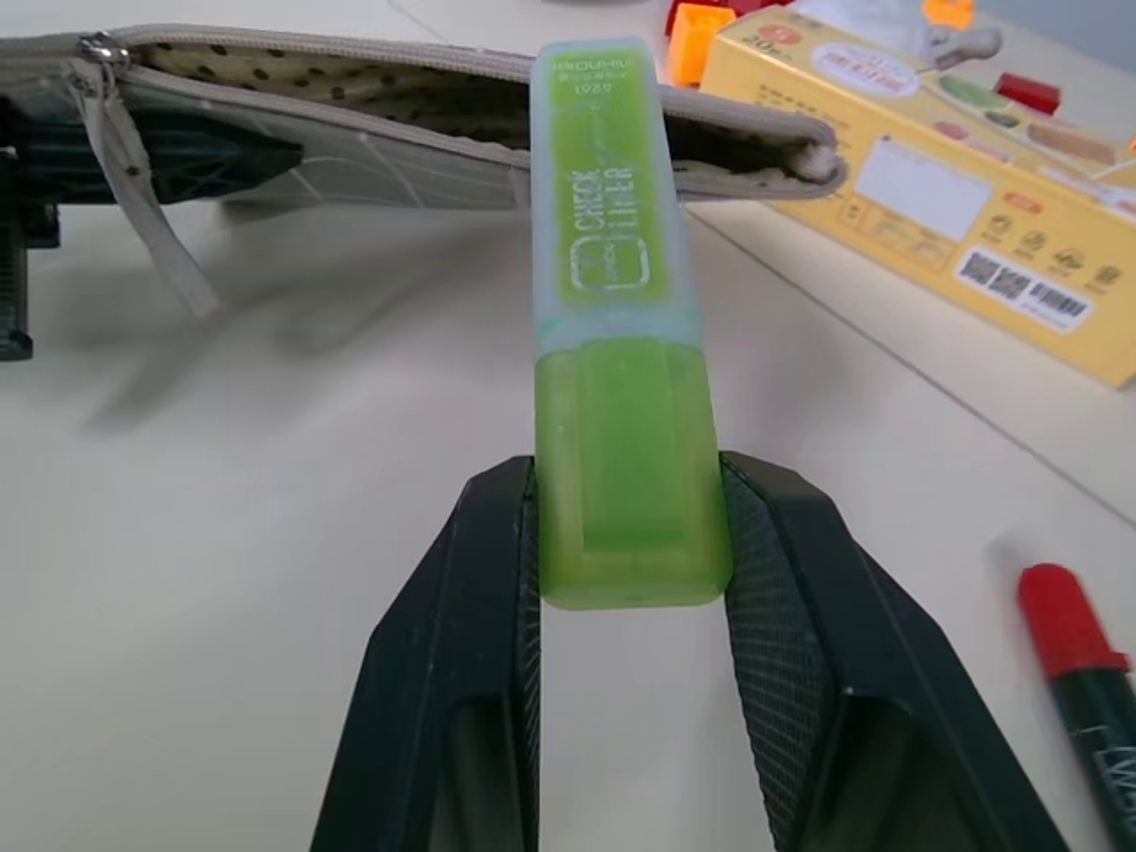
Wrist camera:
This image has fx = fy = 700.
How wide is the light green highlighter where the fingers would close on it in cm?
Approximately 2.4 cm.
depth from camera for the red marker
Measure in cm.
It's 18.5 cm away.
